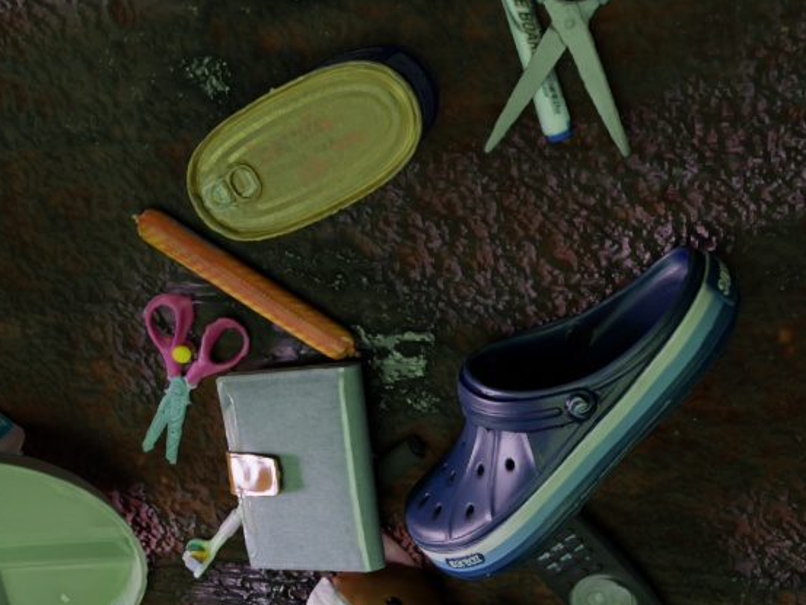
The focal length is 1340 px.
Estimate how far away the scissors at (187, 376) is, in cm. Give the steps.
Edges: (174, 292), (174, 463)
Physical size parallel to the image plane ≈ 11.2 cm
Size in the image = 463 − 292 = 171 px
Depth = focal length × physical size / size in the image = 1340 × 11.2 / 171 = 87.8 cm
